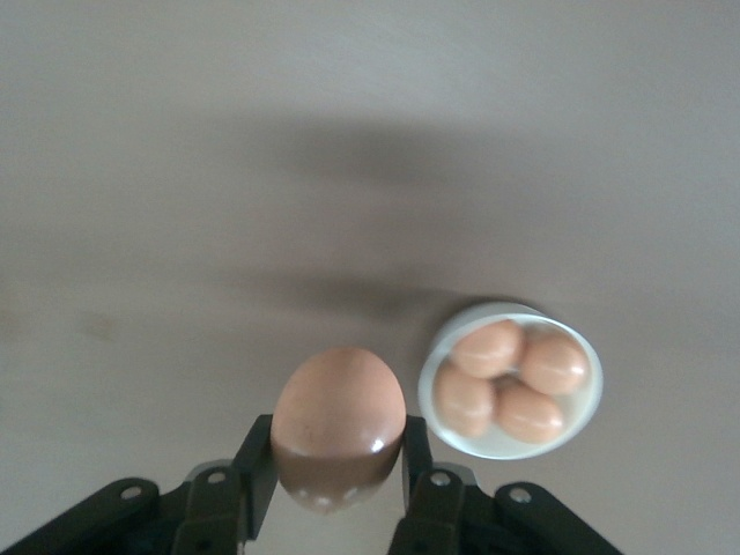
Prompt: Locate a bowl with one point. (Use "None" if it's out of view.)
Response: [584, 412]

